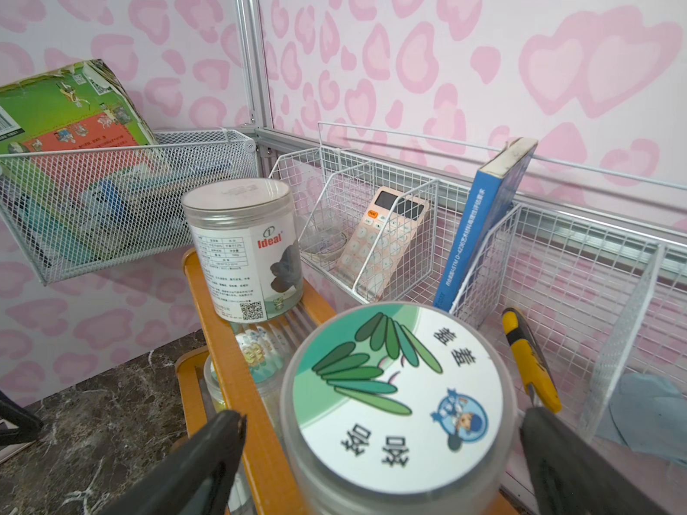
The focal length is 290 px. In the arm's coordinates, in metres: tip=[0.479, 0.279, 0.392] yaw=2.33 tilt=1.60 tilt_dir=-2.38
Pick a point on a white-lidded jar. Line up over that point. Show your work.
White-lidded jar: at (239, 211)
Where the gripper would land: (381, 426)
Gap right in the image ≈ -0.106 m
Gap up in the image ≈ 0.145 m
Image right, in the arm's axes = (cos(yaw), sin(yaw)) = (cos(2.33), sin(2.33)) = (-0.688, 0.725)
Image up, in the arm's axes = (-sin(yaw), cos(yaw)) = (-0.725, -0.688)
Move = gap right * image right + gap up * image up = -0.106 * (-0.688, 0.725) + 0.145 * (-0.725, -0.688) = (-0.032, -0.177) m
New position = tip + move = (0.479, 0.279) + (-0.032, -0.177) = (0.447, 0.102) m
Distance to move = sqrt((-0.032)^2 + (-0.177)^2) = 0.180 m
Lined up before moving (within 0.02 m)? 0.180 >= 0.02, so no
